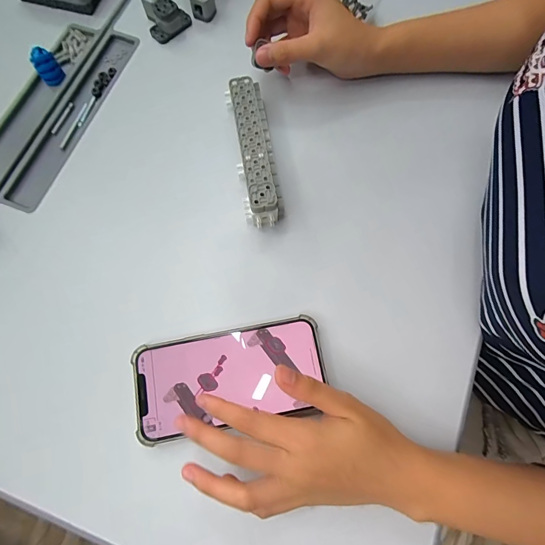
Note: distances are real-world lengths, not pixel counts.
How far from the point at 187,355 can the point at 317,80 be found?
33.0 cm

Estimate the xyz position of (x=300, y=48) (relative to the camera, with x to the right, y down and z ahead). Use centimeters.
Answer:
(2.7, -21.5, 31.6)

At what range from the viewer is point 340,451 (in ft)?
0.736

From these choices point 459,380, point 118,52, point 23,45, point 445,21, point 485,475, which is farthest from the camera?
point 23,45

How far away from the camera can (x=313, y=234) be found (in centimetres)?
32.8

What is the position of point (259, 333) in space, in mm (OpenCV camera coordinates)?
(-12, 54, 291)

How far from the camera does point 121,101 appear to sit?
1.217ft

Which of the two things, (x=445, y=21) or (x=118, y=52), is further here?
(x=118, y=52)

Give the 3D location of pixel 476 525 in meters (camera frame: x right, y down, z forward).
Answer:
(0.143, 0.177, 0.230)

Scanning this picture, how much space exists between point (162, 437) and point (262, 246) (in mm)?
189

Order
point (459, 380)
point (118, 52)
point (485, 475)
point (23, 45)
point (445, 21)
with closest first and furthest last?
point (485, 475)
point (459, 380)
point (445, 21)
point (118, 52)
point (23, 45)

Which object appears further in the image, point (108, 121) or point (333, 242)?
point (108, 121)

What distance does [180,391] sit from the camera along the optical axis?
0.277 meters

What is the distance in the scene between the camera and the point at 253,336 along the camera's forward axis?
29.0 cm

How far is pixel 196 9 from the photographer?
0.386 meters

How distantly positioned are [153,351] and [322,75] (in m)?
0.347

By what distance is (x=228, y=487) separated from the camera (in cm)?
22.2

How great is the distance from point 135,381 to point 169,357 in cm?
3.3

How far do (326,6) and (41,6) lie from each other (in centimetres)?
35.4

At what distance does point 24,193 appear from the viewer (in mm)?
339

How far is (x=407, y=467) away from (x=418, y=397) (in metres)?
0.071

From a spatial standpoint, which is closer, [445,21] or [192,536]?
[192,536]

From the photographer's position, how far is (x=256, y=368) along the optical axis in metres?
0.283
